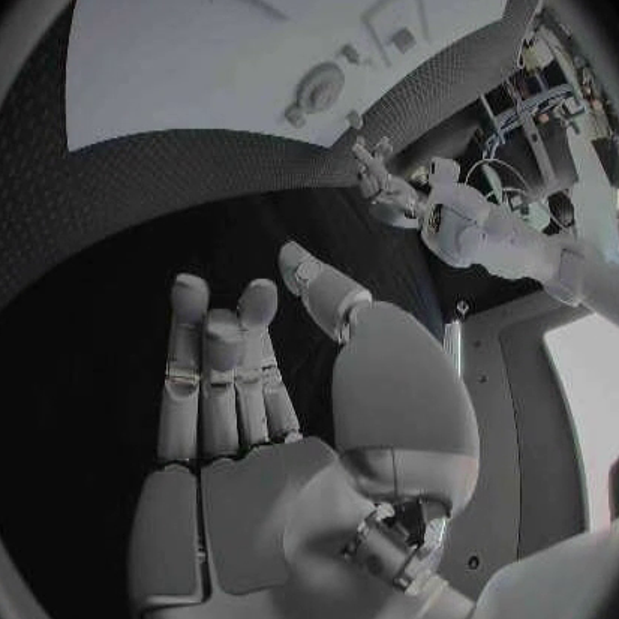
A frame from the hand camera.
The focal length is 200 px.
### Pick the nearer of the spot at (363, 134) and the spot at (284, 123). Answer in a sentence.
The spot at (284, 123) is in front.

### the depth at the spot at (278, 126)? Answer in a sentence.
That's 227 millimeters.

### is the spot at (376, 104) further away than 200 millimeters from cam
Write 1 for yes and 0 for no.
1

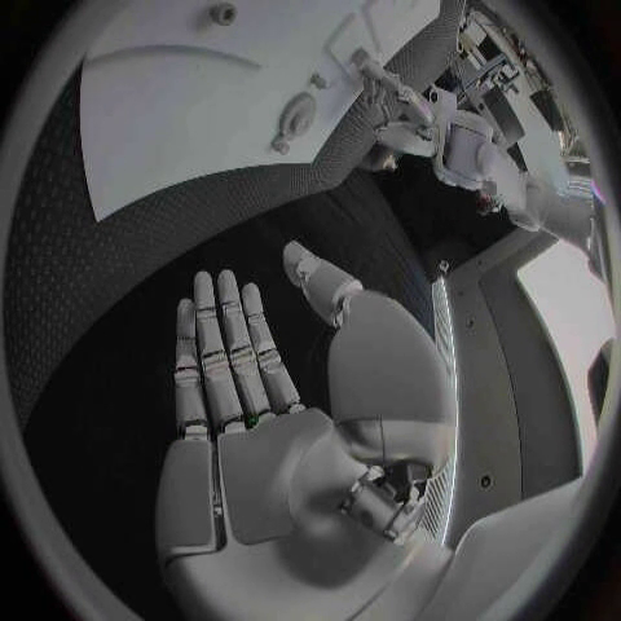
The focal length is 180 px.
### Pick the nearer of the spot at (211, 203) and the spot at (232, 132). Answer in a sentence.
The spot at (232, 132) is in front.

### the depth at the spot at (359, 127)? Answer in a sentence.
That's 364 millimeters.

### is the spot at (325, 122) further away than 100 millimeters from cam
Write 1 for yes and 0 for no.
1

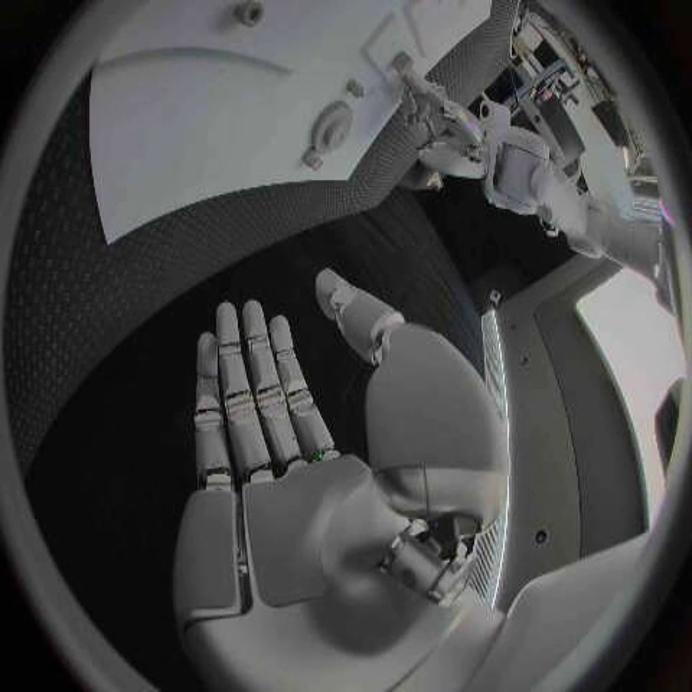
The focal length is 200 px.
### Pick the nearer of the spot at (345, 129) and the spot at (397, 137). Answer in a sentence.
The spot at (345, 129) is in front.

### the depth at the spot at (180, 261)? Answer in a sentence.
That's 171 millimeters.

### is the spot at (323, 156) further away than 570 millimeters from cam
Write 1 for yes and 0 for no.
0

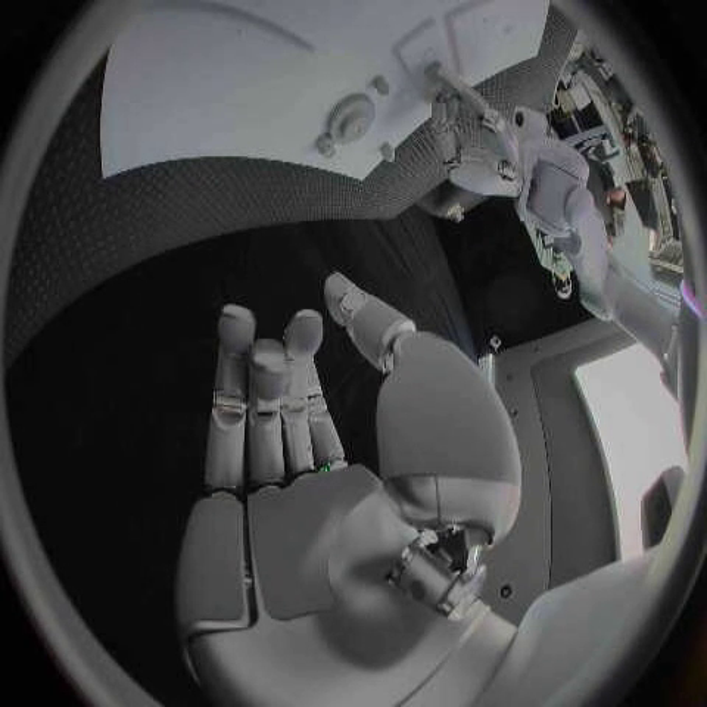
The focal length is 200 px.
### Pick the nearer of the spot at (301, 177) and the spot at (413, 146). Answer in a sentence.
The spot at (301, 177) is in front.

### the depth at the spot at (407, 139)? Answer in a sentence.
That's 272 millimeters.

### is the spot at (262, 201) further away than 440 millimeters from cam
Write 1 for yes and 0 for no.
0

